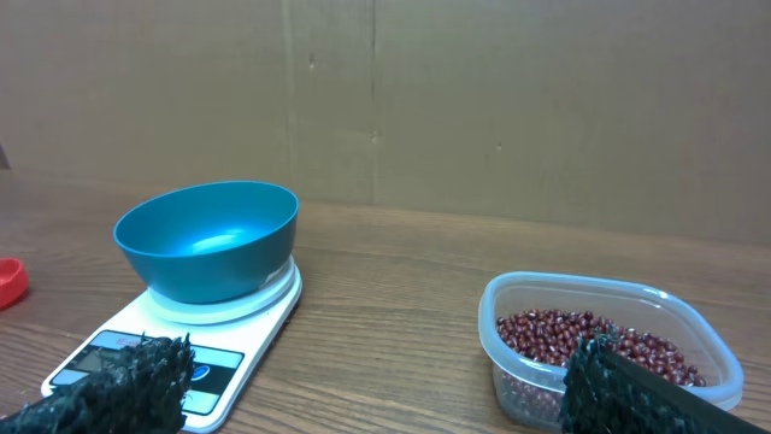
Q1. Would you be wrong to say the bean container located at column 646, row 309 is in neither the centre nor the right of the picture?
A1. yes

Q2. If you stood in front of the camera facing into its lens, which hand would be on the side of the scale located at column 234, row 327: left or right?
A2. right

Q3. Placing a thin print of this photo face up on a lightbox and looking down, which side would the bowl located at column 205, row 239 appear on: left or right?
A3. left

